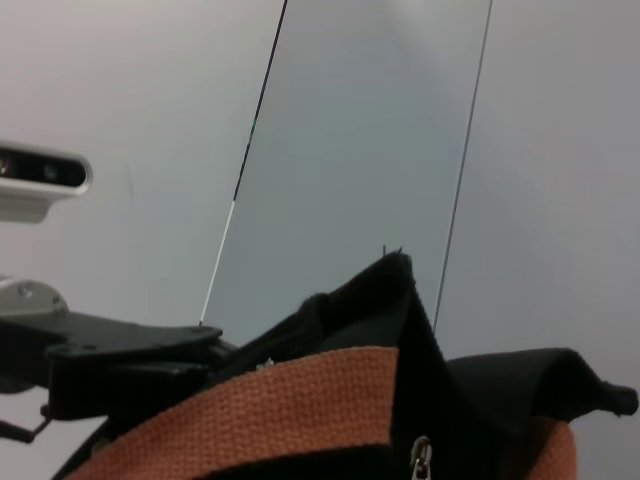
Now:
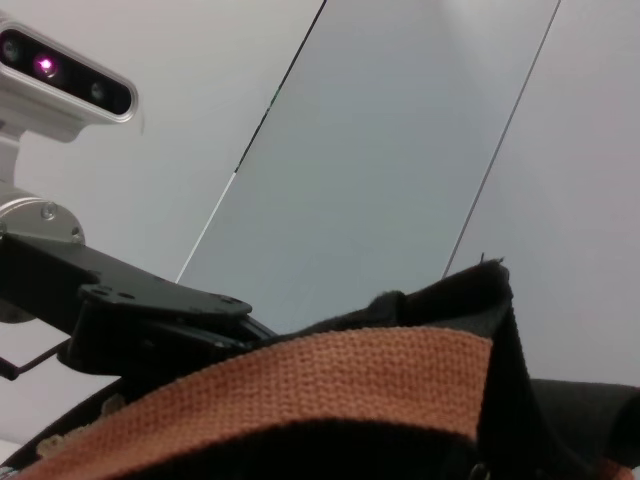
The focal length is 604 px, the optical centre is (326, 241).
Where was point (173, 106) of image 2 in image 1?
[150, 161]
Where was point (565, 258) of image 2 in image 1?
[549, 219]
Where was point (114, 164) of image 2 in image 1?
[108, 230]
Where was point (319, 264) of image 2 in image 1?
[322, 278]
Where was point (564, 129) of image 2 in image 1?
[521, 94]
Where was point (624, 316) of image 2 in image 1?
[617, 262]
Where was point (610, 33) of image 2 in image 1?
out of view
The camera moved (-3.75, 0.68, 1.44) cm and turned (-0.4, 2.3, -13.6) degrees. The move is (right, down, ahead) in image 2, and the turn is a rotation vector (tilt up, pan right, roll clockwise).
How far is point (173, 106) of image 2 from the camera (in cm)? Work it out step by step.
Match in image 1: (150, 161)
Lens distortion: small
Corrected for the turn = (150, 161) rotated by (0.4, -2.3, 13.6) degrees = (148, 113)
Parallax in x = 148 - 173 = -25 px
Pixels from centre = 148 - 326 = -178 px
Depth = (focal length · move right - pixels from centre · move ahead) / parallax = (604 · (-3.75) - (-178) · 1.44) / (-25) = (-2265 - (-256.32)) / (-25) = -2008.68 / (-25) = 80.3 cm
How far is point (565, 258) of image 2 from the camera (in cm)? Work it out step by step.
Match in image 1: (549, 219)
Lens distortion: small
Corrected for the turn = (549, 219) rotated by (0.4, -2.3, 13.6) degrees = (521, 265)
Parallax in x = 521 - 565 = -44 px
Pixels from centre = 521 - 326 = 195 px
Depth = (focal length · move right - pixels from centre · move ahead) / parallax = (604 · (-3.75) - 195 · 1.44) / (-44) = (-2265 - 280.8) / (-44) = -2545.8 / (-44) = 57.9 cm
